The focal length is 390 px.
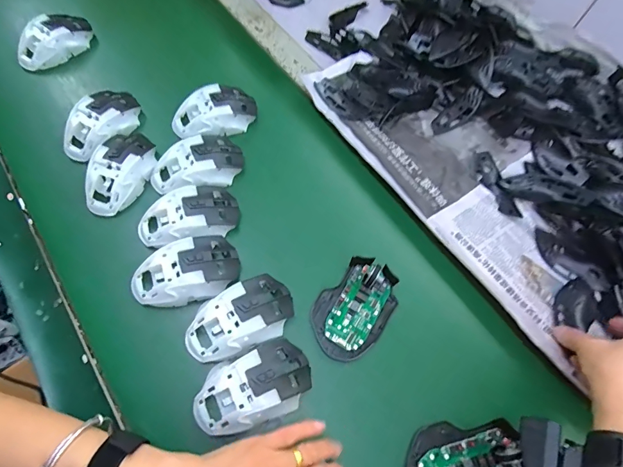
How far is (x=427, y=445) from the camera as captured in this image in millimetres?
384

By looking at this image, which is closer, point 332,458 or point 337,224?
point 332,458

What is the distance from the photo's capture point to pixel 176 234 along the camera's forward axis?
423mm

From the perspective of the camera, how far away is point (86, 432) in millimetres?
278

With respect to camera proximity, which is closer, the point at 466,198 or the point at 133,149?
the point at 133,149

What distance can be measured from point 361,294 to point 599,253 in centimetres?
28.4

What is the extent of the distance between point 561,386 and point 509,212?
20.7 centimetres

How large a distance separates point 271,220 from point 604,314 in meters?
0.391

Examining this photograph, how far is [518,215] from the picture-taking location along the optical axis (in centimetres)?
51.7

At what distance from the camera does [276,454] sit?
1.032 feet

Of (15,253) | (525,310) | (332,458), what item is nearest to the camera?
(332,458)

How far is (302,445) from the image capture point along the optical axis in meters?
0.329

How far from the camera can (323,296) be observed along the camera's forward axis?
1.436ft

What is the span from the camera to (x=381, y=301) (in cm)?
43.9

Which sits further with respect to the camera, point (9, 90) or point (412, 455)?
point (9, 90)

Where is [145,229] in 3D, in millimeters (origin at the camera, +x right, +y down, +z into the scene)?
(-195, -5, 438)

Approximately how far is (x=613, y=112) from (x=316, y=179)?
38.4cm

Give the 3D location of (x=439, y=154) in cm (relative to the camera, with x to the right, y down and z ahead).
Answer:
(17.4, -10.8, 55.4)

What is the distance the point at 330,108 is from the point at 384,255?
9.12 inches

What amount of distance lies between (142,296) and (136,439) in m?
0.155

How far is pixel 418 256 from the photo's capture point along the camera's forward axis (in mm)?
467

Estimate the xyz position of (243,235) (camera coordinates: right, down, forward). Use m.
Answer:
(-0.082, 0.002, 0.459)

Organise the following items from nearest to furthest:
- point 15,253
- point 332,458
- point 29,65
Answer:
point 332,458, point 15,253, point 29,65
